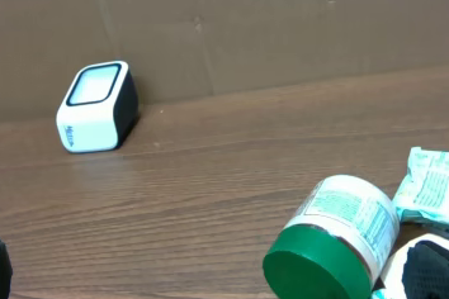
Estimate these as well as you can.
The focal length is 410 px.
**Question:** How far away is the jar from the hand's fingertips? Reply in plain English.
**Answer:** Around 6.8 in to the jar.

